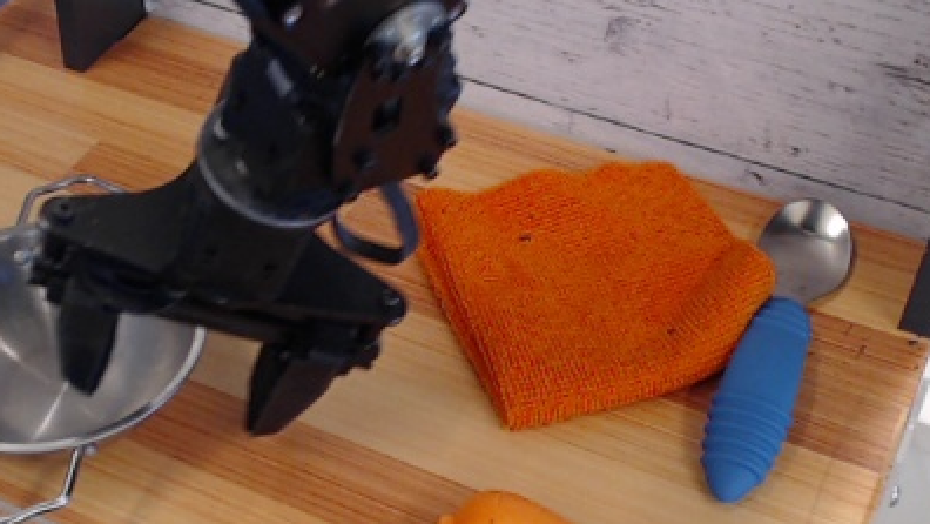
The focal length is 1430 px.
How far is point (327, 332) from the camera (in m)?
0.405
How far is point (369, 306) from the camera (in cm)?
39.7
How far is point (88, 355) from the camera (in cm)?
40.7
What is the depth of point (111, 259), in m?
0.388
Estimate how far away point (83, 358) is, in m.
0.409
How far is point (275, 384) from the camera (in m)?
0.416
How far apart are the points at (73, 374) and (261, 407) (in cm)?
5.6
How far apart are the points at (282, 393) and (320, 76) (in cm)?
12.0
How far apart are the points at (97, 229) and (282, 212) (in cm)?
6.2
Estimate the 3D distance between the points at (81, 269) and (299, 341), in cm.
6.4
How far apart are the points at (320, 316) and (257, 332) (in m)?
0.020
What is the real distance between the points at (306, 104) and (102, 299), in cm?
9.9
